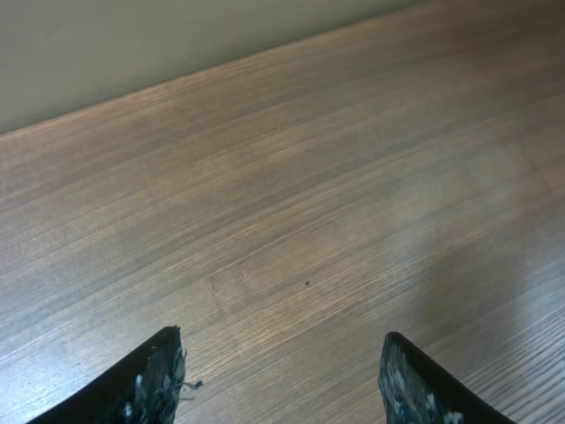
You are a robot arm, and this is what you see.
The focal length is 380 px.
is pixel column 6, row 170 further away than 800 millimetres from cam No.
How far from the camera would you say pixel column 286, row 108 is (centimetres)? 54.2 centimetres.
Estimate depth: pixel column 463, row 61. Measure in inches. 23.9 inches.
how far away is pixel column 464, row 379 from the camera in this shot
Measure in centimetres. 42.7 centimetres.
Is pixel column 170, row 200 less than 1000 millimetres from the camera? Yes.
